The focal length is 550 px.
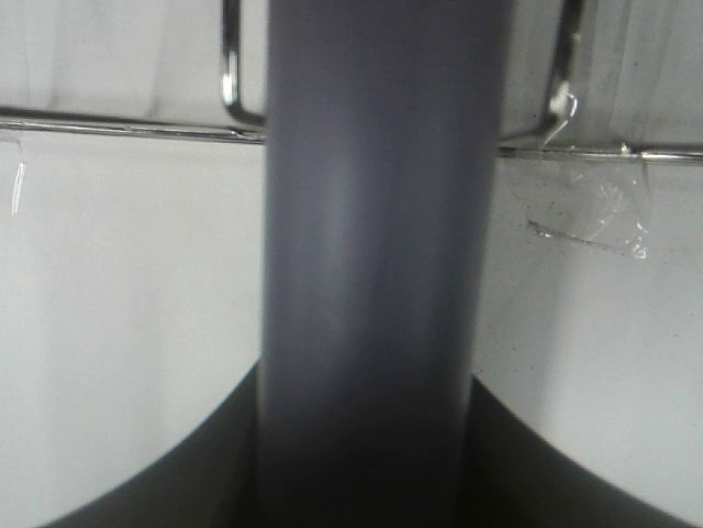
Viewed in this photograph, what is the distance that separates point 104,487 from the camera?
227 mm

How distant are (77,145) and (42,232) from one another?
37mm

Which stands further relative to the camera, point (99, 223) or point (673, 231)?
point (99, 223)

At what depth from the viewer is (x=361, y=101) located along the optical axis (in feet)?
0.234

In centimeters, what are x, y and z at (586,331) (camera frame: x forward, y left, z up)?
(17.0, -7.2, -2.7)

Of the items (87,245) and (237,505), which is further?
(87,245)

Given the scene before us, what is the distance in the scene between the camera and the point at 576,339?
171 millimetres

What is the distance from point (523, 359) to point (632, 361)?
3.2 cm

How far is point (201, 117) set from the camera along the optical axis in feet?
0.583

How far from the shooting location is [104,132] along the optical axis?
0.186 m

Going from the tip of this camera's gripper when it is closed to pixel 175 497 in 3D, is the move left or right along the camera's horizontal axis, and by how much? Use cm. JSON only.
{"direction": "left", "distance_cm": 2.1}

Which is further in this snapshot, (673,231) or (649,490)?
(649,490)

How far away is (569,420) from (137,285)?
0.506ft

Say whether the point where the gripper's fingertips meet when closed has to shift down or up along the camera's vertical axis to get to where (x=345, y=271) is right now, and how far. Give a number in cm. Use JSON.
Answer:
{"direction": "up", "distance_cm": 2.8}

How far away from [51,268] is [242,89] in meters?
0.101

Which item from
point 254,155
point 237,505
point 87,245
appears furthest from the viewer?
point 87,245

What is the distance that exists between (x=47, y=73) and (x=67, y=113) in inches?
0.56

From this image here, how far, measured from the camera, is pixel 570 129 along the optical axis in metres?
0.155

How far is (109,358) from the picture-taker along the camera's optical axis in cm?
20.9

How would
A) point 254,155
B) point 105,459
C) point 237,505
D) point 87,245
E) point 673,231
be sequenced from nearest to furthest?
point 237,505 → point 673,231 → point 254,155 → point 87,245 → point 105,459

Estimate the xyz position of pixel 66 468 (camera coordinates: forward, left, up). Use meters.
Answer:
(0.228, 0.117, -0.092)

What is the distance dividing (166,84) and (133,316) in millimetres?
84

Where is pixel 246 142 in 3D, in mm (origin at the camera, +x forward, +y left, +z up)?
(177, 34, 33)

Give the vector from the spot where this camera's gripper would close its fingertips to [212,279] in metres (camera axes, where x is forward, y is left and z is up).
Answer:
(0.072, 0.049, 0.019)

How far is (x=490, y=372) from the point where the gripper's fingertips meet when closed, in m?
0.075

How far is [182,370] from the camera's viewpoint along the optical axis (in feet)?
0.670

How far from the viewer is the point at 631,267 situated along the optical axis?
0.533ft
